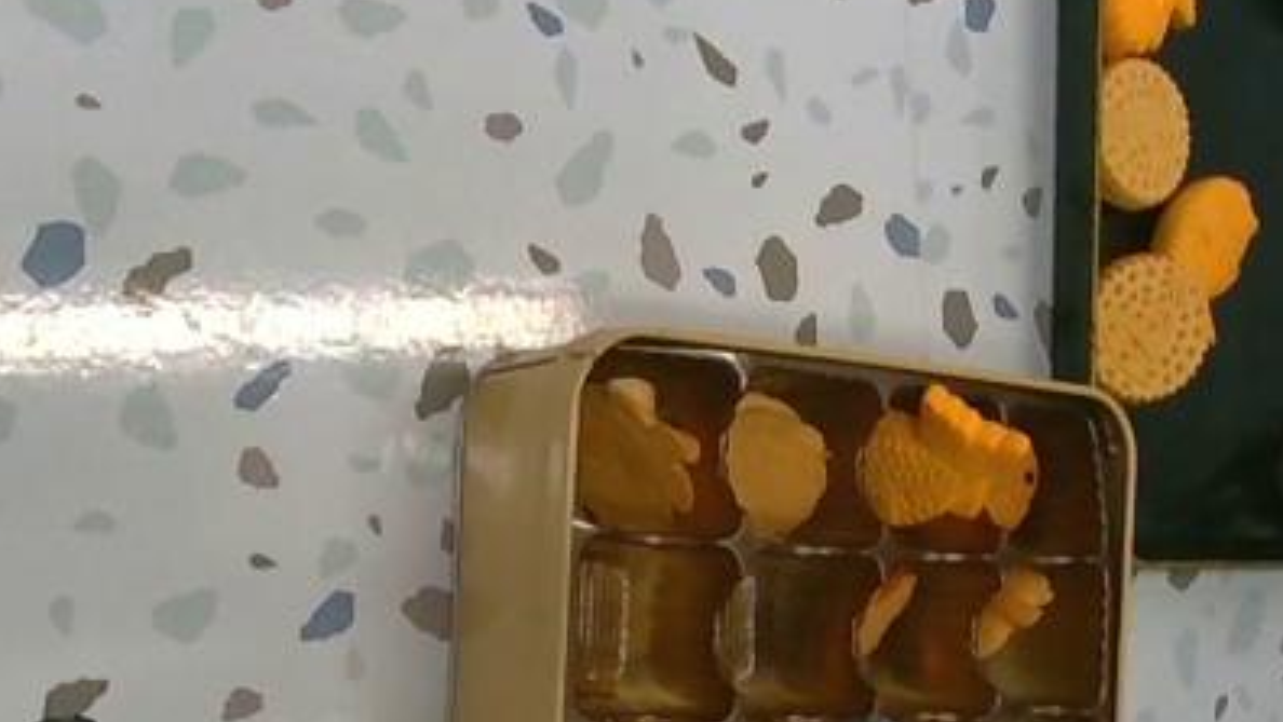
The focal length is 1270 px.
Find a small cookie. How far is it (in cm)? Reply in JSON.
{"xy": [1145, 121], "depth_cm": 41.0}
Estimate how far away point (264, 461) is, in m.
0.298
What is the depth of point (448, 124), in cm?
31.7
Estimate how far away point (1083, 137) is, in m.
0.398
